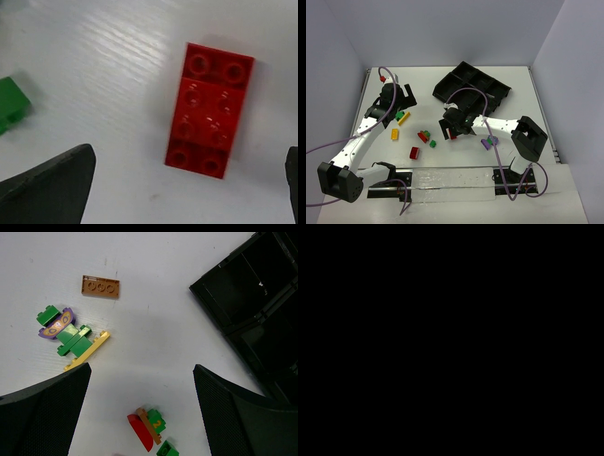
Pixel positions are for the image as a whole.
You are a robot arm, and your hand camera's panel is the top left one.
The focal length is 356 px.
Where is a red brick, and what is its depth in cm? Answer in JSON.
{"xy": [208, 108], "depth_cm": 17.0}
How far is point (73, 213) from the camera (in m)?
0.128
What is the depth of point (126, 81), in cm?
18.7
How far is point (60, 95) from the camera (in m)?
0.195
